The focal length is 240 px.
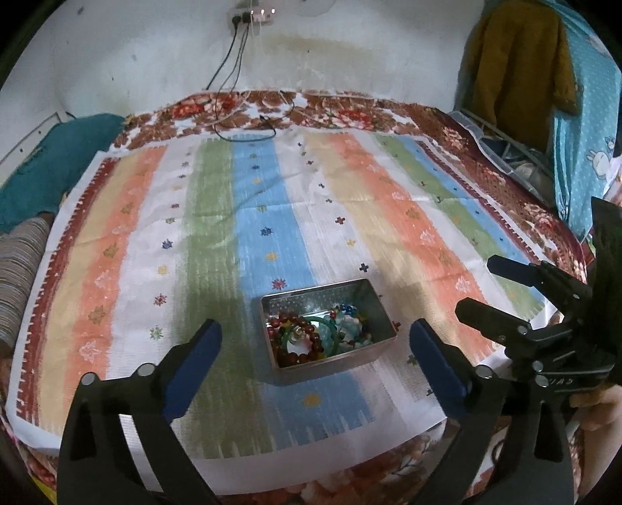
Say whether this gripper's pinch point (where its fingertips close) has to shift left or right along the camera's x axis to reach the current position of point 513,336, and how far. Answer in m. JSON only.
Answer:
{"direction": "right", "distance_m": 0.112}

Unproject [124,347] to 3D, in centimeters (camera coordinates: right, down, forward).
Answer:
(-26.3, 12.6, 23.4)

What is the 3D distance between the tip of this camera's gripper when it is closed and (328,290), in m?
0.167

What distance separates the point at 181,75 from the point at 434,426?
4.146 ft

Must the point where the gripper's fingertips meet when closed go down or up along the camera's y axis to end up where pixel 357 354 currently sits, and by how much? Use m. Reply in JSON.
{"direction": "down", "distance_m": 0.069}

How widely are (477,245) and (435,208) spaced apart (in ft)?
0.477

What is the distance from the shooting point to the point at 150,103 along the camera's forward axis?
687 mm

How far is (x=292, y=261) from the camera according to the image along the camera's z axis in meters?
0.387

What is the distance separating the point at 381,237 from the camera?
1.475ft

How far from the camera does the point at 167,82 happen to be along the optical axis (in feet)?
2.129

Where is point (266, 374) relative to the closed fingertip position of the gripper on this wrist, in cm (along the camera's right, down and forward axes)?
(-5.8, 10.8, 12.9)

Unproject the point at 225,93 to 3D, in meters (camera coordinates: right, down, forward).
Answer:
(-0.379, -0.691, 0.789)

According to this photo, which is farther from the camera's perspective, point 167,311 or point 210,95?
point 210,95

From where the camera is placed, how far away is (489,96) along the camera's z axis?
0.768m

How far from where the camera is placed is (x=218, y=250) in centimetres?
37.7

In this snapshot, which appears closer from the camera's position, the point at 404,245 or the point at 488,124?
the point at 404,245

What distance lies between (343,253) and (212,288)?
0.222 metres

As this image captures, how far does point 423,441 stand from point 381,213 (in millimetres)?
430

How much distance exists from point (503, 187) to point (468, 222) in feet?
1.598

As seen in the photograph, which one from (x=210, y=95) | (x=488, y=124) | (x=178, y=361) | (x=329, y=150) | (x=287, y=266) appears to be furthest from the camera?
(x=488, y=124)

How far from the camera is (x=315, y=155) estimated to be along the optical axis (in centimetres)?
62.6

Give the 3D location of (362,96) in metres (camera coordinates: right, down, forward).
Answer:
(0.230, -0.776, 0.954)

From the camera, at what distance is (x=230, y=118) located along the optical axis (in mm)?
735

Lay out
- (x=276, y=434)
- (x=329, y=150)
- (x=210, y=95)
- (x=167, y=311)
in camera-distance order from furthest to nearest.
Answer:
(x=210, y=95)
(x=329, y=150)
(x=167, y=311)
(x=276, y=434)

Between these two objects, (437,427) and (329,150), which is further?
(329,150)

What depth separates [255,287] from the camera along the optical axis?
1.129 ft

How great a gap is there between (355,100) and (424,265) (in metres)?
0.898
